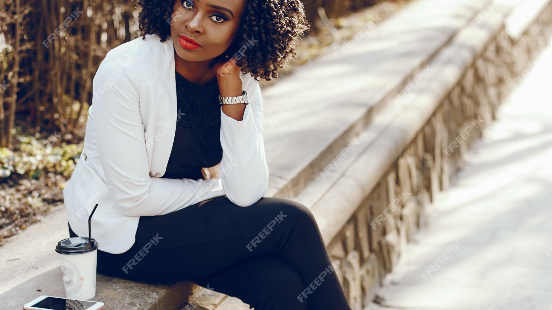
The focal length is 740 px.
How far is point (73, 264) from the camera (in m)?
2.162
